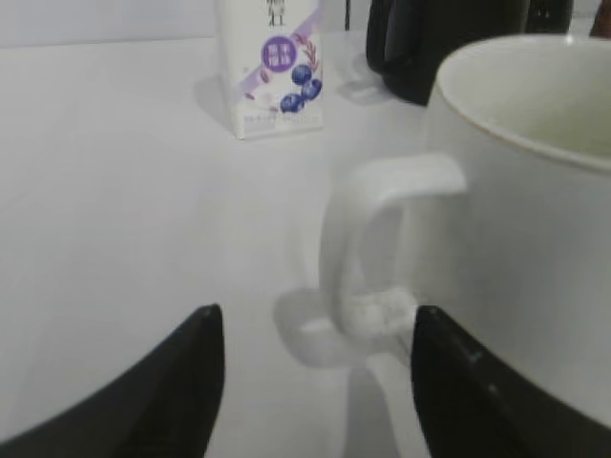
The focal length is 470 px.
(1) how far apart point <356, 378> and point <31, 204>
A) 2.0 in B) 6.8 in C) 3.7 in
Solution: B
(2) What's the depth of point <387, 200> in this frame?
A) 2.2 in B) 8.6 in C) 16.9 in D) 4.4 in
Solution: D
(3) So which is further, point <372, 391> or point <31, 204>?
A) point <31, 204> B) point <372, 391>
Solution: A
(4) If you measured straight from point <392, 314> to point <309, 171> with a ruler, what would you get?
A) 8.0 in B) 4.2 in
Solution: B
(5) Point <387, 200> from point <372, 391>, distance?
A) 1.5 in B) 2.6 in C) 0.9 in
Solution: B
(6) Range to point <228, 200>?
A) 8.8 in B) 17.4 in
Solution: A
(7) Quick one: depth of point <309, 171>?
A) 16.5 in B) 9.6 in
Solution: B
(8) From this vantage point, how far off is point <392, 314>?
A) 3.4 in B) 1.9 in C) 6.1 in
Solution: C
